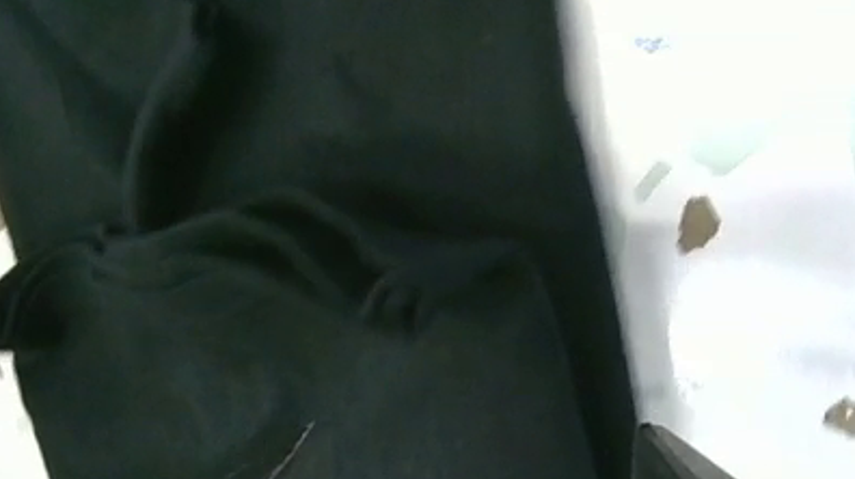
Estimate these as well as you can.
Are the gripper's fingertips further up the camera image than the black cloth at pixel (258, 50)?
No.
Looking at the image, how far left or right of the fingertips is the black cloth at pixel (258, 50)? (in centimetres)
Just about 5.8 centimetres left.
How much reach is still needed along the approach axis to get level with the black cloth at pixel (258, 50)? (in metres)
I'd say 0.115 metres.
